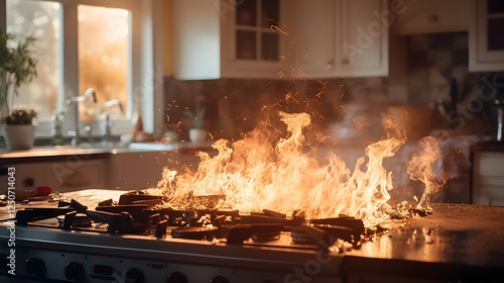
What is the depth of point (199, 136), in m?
5.36
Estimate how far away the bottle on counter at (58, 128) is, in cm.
492.6
